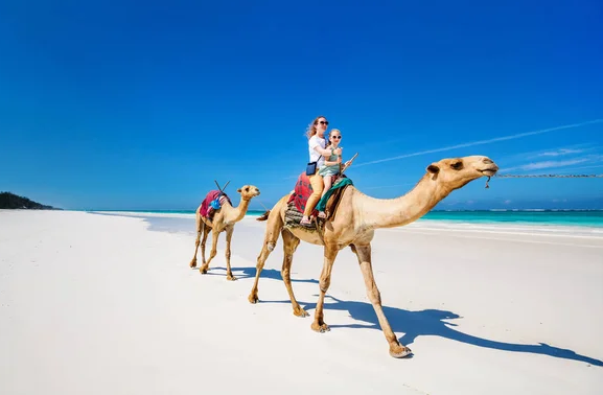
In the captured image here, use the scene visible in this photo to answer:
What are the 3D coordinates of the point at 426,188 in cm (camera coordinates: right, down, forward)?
(132, -9, 331)

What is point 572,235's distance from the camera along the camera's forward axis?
17.6 metres

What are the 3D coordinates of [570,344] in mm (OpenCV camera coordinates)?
(3369, 1845, 3974)

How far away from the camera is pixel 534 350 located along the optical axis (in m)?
3.80

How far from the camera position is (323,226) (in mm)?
4414

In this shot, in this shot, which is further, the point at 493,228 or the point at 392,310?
the point at 493,228

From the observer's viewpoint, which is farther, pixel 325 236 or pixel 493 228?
pixel 493 228

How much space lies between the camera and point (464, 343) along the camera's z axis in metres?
4.01

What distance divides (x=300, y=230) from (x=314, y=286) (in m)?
2.62

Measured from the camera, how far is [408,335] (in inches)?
168

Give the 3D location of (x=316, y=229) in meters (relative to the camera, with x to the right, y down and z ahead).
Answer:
(0.21, 0.48, 4.65)

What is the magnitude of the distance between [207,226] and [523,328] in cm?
821

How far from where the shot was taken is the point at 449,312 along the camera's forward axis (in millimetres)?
5210

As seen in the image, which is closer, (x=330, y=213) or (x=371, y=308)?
(x=330, y=213)

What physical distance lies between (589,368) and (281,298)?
4.40 metres

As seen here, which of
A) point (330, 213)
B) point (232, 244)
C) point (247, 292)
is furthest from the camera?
point (232, 244)

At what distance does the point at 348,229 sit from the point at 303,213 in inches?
35.0

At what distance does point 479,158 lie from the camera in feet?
9.67

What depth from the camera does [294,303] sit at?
5181 mm

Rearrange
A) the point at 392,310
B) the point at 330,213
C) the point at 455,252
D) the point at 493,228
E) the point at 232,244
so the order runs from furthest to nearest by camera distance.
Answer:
the point at 493,228
the point at 232,244
the point at 455,252
the point at 392,310
the point at 330,213

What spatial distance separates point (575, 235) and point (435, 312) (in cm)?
1791

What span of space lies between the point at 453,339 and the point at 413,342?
0.57 metres

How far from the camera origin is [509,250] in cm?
1177
